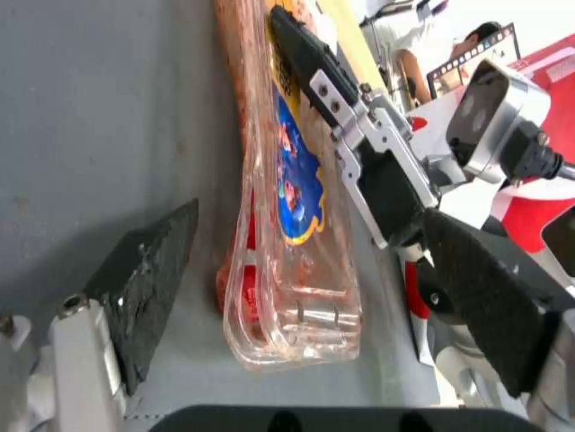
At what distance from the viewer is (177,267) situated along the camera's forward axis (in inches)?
4.43

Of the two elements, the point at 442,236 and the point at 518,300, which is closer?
the point at 518,300

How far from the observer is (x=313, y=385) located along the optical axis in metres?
0.187

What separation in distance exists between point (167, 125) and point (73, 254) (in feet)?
0.206

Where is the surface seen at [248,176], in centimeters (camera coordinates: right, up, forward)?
(-1.8, 1.4, 13.3)

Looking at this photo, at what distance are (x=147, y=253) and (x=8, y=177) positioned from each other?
43 millimetres

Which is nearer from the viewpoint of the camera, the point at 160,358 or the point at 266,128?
the point at 160,358

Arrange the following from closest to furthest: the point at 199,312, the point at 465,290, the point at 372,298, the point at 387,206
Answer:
the point at 465,290
the point at 199,312
the point at 387,206
the point at 372,298

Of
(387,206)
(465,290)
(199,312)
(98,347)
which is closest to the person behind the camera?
(98,347)

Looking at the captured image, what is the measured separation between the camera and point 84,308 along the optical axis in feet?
0.242

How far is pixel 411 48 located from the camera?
6.026ft

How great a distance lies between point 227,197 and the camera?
163 mm

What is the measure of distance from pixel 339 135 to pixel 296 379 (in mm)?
111

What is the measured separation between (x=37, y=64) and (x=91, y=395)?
9.0 cm

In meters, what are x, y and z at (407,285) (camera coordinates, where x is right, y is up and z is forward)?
(0.166, -0.071, 0.403)

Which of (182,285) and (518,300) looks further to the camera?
(182,285)

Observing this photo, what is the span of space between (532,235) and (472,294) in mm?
284

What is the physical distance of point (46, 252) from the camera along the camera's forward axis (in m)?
0.089

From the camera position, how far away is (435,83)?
1.378 meters

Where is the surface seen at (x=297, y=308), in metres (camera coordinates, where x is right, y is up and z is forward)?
(0.005, -0.032, 0.135)

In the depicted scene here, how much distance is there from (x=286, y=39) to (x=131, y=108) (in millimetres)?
84

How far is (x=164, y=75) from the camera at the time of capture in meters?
0.145

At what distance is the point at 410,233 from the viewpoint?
182mm
